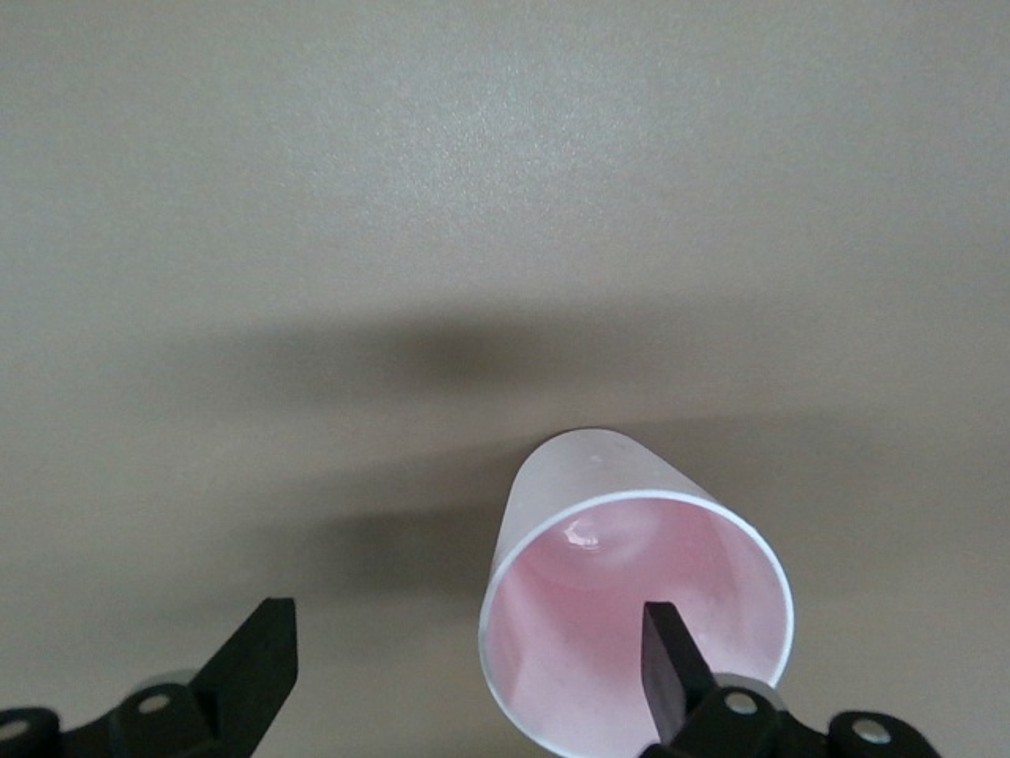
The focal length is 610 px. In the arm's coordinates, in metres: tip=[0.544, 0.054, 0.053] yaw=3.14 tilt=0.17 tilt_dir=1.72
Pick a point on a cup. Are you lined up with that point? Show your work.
Cup: at (600, 521)
Where the gripper would land: (471, 617)
Error right in the image ≈ 0.045 m
Error up in the image ≈ -0.003 m
Image right, in the arm's axes = (cos(yaw), sin(yaw)) = (cos(3.14), sin(3.14)) = (-1.000, 0.002)
Image up, in the arm's axes = (-sin(yaw), cos(yaw)) = (-0.002, -1.000)
Move = error right * image right + error up * image up = 0.045 * (-1.000, 0.002) + (-0.003) * (-0.002, -1.000) = (-0.045, 0.003) m
Goal = tip + move = (0.544, 0.054) + (-0.045, 0.003) = (0.499, 0.057) m
Length of the move = sqrt((-0.045)^2 + 0.003^2) = 0.045 m
Lined up (within 0.02 m)? 0.045 >= 0.02, so no
